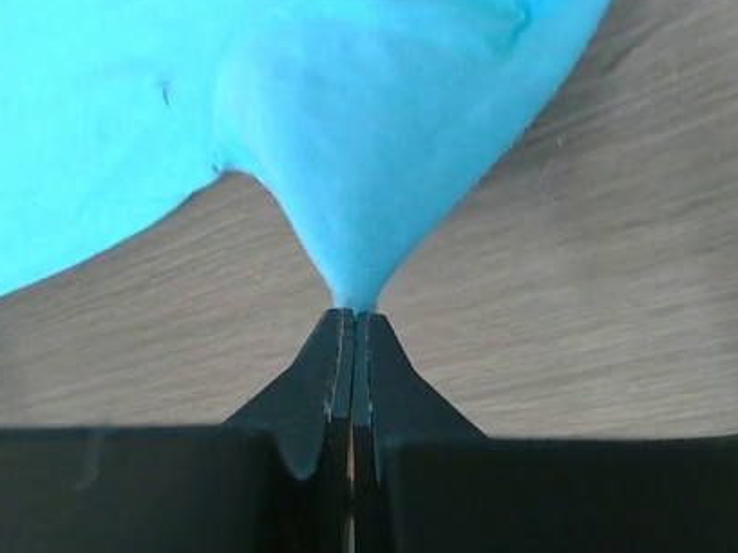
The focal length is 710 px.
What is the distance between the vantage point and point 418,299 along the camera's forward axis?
1.023 feet

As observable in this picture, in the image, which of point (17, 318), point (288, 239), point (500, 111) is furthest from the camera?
point (17, 318)

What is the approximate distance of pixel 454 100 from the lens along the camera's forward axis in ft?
0.822

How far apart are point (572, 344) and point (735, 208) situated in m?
0.080

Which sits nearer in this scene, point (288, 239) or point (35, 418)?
point (288, 239)

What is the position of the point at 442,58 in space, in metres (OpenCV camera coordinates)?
(0.027, -0.081, 0.258)

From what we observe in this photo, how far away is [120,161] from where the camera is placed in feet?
1.208

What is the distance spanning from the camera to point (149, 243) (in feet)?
1.222

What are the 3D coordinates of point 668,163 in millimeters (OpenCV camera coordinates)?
(109, -41, 255)

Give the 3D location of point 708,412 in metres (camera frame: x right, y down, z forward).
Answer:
(0.129, 0.052, 0.270)

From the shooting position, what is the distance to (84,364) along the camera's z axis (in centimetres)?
41.6

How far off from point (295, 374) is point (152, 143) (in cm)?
27.9

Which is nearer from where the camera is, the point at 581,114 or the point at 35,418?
the point at 581,114

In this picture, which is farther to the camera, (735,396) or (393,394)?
(735,396)

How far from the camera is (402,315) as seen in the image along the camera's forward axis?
12.48 inches

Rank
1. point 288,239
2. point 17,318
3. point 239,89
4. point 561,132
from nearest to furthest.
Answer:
point 561,132 → point 239,89 → point 288,239 → point 17,318

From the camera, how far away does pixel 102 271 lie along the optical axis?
0.393 metres

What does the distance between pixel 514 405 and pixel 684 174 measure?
117 millimetres

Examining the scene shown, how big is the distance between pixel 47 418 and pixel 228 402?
0.477ft

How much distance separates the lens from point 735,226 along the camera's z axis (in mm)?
251

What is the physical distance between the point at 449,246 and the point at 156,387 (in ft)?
0.636

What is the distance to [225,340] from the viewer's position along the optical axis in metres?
0.365

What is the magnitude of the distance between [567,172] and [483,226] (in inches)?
1.58
